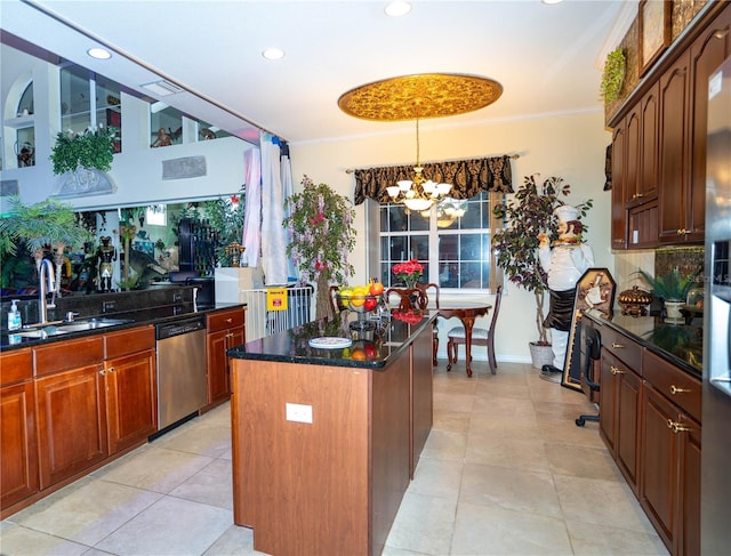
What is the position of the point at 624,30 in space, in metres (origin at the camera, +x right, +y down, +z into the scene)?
(1.84, -1.76, 2.91)

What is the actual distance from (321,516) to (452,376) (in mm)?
3060

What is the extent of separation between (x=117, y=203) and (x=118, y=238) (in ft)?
1.99

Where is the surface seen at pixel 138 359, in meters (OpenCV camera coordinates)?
(-1.54, 0.55, 2.78)

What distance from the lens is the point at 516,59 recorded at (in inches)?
132

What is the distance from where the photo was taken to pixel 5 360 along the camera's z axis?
200cm

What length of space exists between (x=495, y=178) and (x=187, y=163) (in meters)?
4.41

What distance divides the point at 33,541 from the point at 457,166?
4766 millimetres

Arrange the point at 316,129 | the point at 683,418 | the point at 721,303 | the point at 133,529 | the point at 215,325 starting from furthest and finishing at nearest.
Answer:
the point at 316,129 → the point at 215,325 → the point at 133,529 → the point at 683,418 → the point at 721,303

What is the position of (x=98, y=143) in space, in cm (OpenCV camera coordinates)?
(-395, -200, 606)

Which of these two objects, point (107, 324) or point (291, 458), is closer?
point (291, 458)

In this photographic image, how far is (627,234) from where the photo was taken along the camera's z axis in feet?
9.96

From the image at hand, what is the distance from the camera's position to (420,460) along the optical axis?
2.64 m

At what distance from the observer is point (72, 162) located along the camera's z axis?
6152mm

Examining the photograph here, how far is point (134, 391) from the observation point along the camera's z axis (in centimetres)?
274

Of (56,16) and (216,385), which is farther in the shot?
(216,385)

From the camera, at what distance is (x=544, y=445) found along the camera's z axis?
2818 millimetres

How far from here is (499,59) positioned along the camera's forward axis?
335 centimetres

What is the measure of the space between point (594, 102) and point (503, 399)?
3248 millimetres

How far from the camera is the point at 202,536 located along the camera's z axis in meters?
1.91

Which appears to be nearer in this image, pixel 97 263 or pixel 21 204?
pixel 21 204

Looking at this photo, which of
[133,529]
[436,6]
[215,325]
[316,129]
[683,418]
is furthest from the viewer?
[316,129]

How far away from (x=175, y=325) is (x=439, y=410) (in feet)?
7.34
